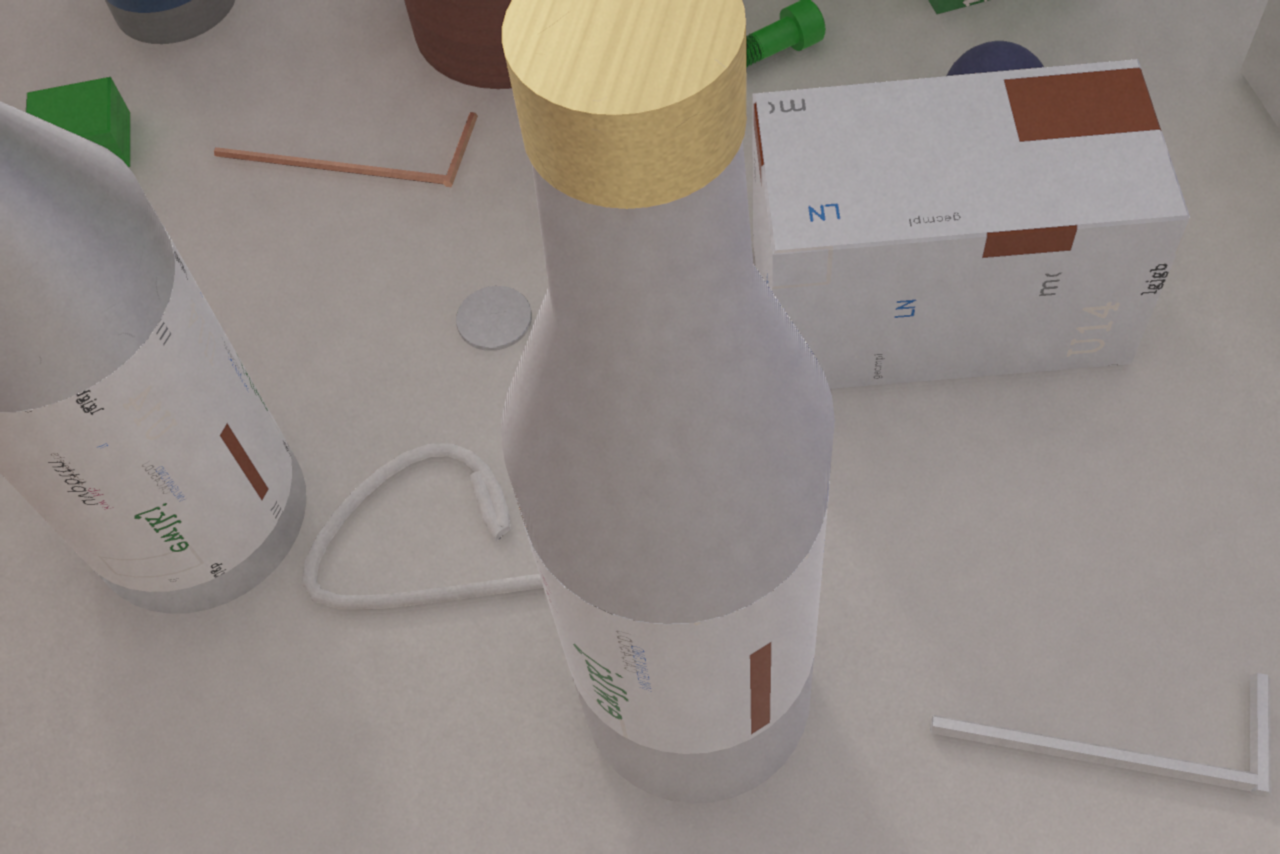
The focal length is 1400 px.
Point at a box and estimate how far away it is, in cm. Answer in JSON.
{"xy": [966, 220], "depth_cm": 35.7}
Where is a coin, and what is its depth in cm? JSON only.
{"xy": [494, 318], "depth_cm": 43.4}
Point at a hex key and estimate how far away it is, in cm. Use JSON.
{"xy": [362, 168], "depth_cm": 46.9}
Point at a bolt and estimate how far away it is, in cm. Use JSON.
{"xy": [787, 32], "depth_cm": 47.6}
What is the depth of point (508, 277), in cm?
44.4
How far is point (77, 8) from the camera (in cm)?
52.5
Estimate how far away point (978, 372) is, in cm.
40.9
